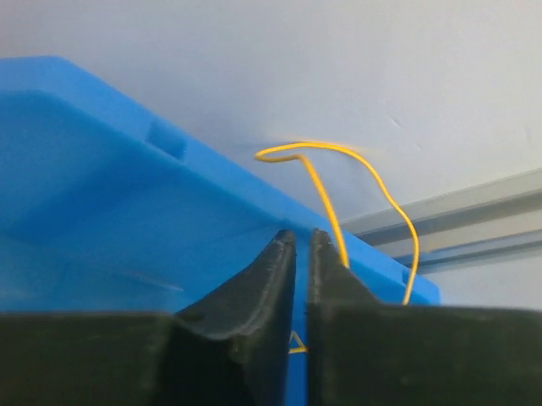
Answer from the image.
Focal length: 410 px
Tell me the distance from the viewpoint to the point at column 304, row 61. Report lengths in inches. Roughly 5.5 inches
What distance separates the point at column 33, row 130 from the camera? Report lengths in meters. Roughly 0.116 meters
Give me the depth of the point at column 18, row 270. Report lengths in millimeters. Roughly 177 millimeters
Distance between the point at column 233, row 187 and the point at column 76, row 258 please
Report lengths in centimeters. Roughly 9.6 centimeters
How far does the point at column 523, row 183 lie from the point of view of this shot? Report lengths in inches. Roughly 7.1 inches
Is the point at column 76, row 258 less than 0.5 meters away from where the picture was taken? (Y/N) Y
